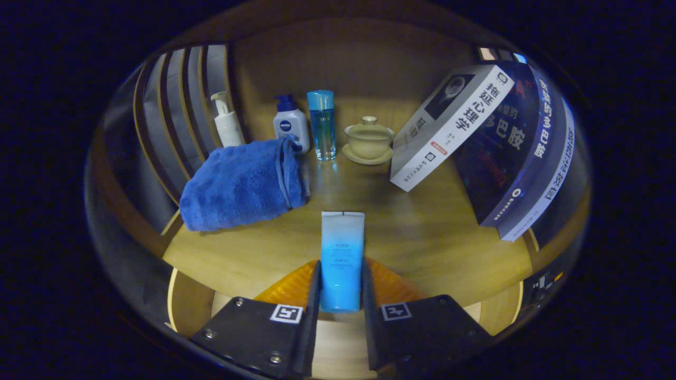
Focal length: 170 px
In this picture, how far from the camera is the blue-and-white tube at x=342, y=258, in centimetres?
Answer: About 13.4 centimetres
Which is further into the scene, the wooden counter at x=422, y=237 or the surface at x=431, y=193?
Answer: The surface at x=431, y=193
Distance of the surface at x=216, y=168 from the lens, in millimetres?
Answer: About 184 millimetres
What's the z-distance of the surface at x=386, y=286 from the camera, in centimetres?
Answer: About 9.0 centimetres
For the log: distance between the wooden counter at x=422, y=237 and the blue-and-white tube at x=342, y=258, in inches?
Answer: About 3.8 inches
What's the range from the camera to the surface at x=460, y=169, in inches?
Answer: About 10.1 inches
